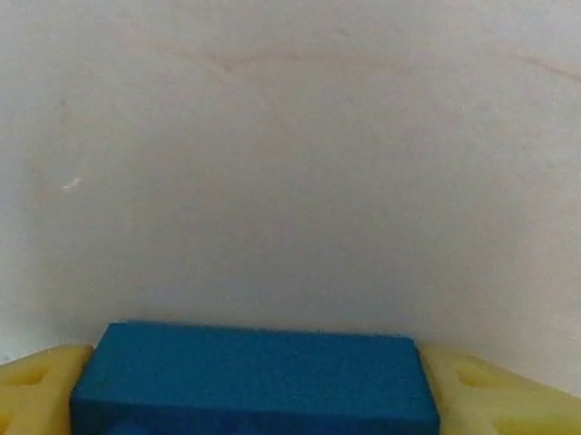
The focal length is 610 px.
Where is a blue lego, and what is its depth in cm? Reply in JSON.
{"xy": [210, 429], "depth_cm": 7.8}
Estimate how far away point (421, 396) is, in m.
0.079
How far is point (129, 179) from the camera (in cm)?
9.3
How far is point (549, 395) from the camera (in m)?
0.076
